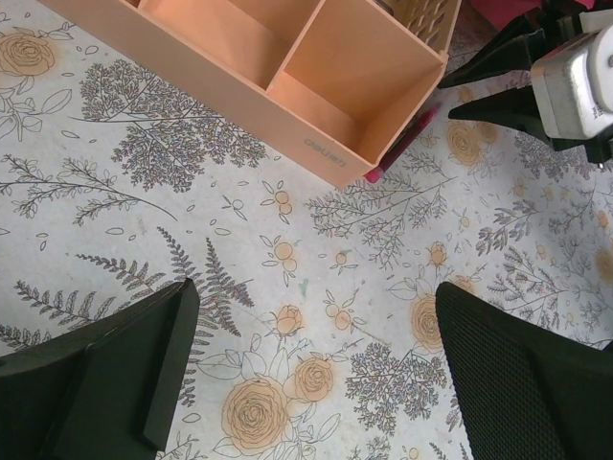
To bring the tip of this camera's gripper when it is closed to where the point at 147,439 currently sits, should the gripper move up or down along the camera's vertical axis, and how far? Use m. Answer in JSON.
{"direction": "down", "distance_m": 0.034}

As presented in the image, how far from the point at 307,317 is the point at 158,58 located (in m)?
0.18

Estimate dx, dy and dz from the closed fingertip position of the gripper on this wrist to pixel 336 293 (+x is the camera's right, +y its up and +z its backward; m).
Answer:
(0.018, -0.023, -0.128)

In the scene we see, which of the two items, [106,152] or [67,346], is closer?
[67,346]

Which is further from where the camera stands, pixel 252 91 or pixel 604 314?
pixel 604 314

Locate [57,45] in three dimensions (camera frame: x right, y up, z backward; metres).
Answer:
(-0.142, 0.106, -0.240)

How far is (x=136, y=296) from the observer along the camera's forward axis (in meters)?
0.22

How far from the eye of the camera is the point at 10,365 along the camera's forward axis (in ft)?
0.24

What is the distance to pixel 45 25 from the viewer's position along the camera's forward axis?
240 mm

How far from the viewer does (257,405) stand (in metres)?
0.24

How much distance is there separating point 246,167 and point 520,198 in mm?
275

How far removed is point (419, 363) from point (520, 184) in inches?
8.66

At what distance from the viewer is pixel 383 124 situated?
0.939 ft

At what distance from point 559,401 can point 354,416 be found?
0.21 metres

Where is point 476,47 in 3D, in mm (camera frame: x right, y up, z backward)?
(178, 191, -424)

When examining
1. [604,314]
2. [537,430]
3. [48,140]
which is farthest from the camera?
[604,314]

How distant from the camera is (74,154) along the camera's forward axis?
9.01 inches

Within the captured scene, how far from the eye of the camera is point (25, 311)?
0.659 ft

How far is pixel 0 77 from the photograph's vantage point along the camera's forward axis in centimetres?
22.3

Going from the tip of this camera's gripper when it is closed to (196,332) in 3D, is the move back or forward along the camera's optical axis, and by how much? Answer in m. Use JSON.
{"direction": "forward", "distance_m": 0.084}

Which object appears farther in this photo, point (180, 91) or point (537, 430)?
point (180, 91)

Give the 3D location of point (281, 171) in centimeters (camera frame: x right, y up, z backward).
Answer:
(-1.7, 4.0, -28.3)

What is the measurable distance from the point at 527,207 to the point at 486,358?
343 mm

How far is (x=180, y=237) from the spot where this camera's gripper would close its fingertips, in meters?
0.12

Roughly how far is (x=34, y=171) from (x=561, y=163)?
47.9 centimetres

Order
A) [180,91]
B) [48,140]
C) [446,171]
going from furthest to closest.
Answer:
[446,171] > [180,91] > [48,140]

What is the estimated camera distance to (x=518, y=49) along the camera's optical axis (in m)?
0.25
